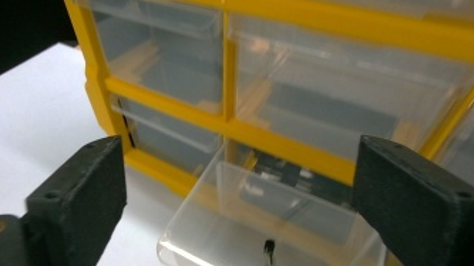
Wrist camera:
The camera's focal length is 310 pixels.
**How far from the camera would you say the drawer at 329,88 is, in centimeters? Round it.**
Around 17 cm.

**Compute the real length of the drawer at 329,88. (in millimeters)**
Around 110 mm.

